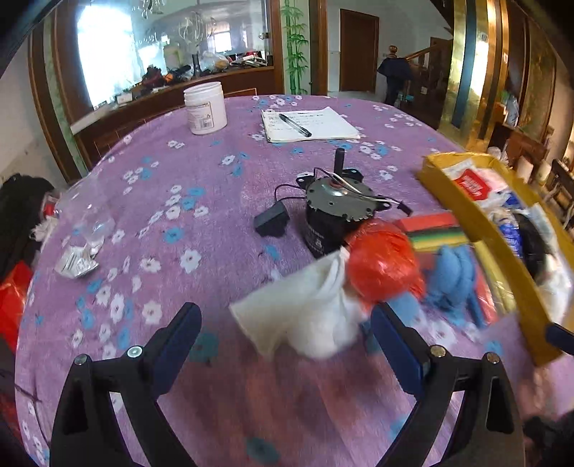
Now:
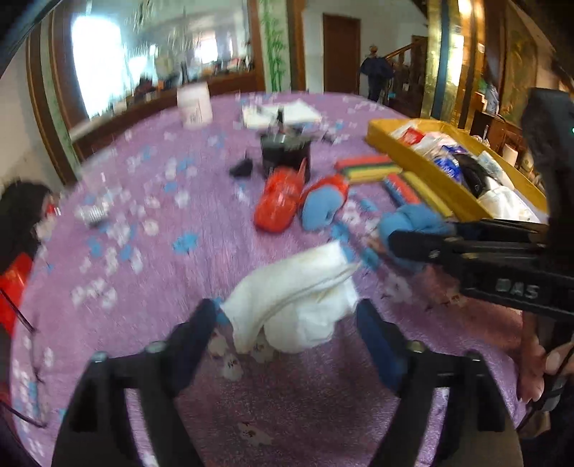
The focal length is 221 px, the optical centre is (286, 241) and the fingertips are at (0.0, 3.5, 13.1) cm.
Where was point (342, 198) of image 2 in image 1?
[416, 303]
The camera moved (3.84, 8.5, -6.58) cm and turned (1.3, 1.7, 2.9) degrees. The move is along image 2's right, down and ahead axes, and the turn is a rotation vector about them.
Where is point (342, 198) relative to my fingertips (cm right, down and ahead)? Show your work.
Match in image 1: (416, 303)
Lens distortion: too large to triangulate
Estimated depth ≈ 20.2 cm
Right of the camera ≈ 5.3 cm
Down from the camera ≈ -4.1 cm
From the fingertips = (right, down, depth) - fingertips = (5.3, -4.1, 20.2) - (0.0, 3.5, 13.1) = (5.3, -7.6, 7.1) cm
Would the fingertips close on that exact spot? no
